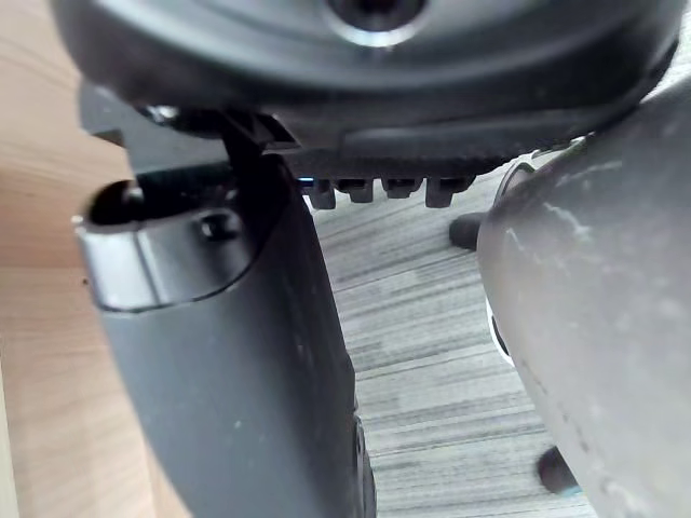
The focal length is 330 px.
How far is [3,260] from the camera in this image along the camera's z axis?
35.5 cm

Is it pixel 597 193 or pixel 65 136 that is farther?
pixel 65 136

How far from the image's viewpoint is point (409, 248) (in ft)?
2.08

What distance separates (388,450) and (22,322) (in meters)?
0.60

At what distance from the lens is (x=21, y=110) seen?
0.28 m

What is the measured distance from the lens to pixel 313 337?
66 mm

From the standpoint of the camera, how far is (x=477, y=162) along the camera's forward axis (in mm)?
74

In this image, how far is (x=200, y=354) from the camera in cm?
5.4

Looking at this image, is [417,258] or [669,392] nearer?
[669,392]

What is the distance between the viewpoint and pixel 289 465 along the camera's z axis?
6.2 cm

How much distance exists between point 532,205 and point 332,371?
68mm

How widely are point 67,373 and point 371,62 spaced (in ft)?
1.69

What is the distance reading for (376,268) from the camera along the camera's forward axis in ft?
2.16

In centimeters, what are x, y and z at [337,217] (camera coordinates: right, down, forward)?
(-3.1, -9.8, 69.5)

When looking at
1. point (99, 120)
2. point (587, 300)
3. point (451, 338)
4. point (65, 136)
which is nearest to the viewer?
point (99, 120)

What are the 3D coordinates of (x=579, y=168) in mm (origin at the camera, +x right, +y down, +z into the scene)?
(51, -21, 73)

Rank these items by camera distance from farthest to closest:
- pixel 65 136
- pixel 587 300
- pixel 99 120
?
pixel 65 136 → pixel 587 300 → pixel 99 120

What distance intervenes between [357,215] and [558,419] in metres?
0.61

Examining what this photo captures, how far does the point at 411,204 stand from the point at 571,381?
578 millimetres

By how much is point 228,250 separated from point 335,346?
0.04 metres

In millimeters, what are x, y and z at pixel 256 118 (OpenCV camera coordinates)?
(-15, -23, 52)

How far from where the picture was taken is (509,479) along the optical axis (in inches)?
21.80

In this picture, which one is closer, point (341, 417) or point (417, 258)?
point (341, 417)
